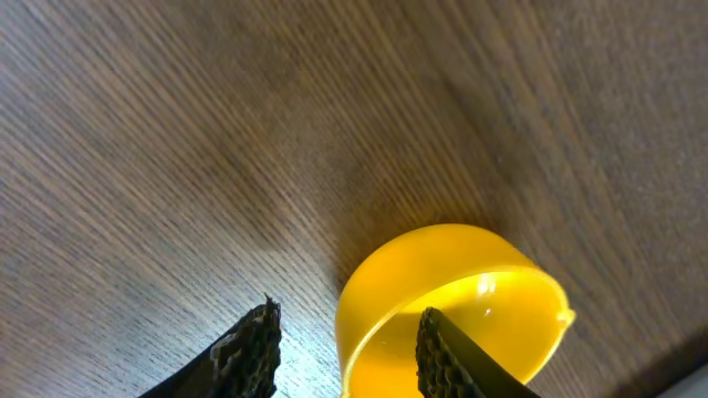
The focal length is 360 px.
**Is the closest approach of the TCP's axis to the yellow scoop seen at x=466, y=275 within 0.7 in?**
no

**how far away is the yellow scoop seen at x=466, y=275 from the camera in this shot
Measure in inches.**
3.5

